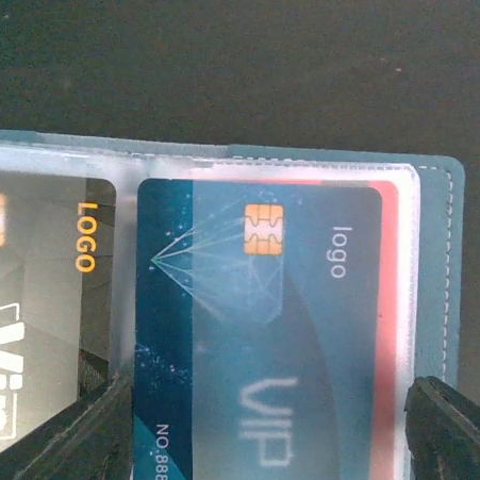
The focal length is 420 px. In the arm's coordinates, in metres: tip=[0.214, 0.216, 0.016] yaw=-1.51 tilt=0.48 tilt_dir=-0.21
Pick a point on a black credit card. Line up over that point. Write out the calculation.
Black credit card: pixel (20, 245)
Going straight down, the gripper lands at: (272, 401)
Offset right in the image ~ -0.053 m
Offset up in the image ~ 0.035 m
Image right, in the arm's axes = (cos(yaw), sin(yaw)) = (cos(-1.51), sin(-1.51)) = (0.061, -0.998)
Image up, in the arm's axes = (-sin(yaw), cos(yaw)) = (0.998, 0.061)
Move = offset right * image right + offset up * image up = -0.053 * (0.061, -0.998) + 0.035 * (0.998, 0.061) = (0.032, 0.055) m
Target = tip + move = (0.214, 0.216) + (0.032, 0.055) = (0.246, 0.271) m
Length of the move = sqrt(0.032**2 + 0.055**2) = 0.064 m
Already lined up (within 0.02 m)? 0.064 >= 0.02, so no
